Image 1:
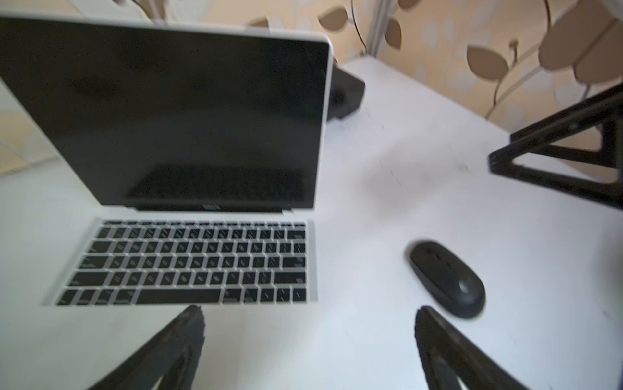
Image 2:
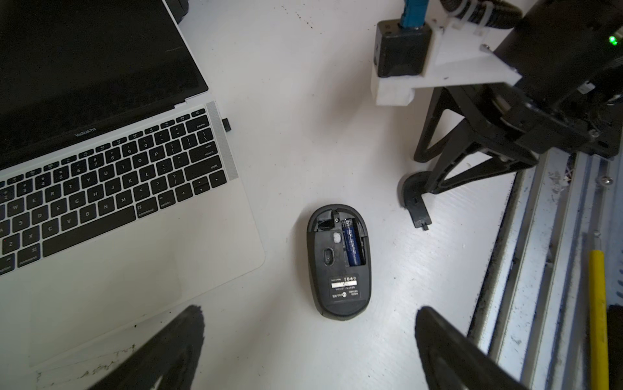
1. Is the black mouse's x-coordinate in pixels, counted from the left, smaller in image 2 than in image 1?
Yes
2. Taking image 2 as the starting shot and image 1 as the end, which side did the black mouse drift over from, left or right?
Left
